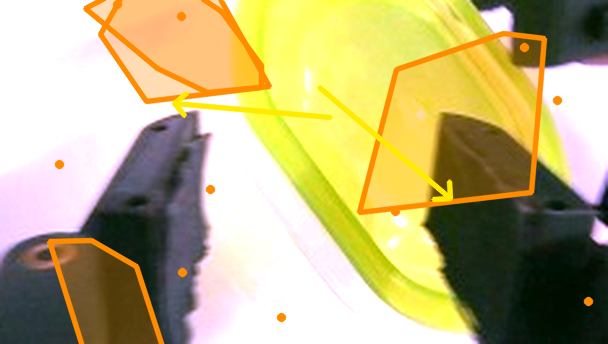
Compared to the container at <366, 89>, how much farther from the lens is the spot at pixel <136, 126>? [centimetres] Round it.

4 centimetres.

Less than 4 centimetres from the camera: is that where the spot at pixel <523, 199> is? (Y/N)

N.

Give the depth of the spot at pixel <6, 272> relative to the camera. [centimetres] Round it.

6 centimetres.

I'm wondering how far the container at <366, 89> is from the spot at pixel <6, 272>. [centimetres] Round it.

8 centimetres.

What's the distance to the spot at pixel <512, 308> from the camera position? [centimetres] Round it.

8 centimetres.

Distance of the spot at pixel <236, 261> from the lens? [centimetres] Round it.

16 centimetres.

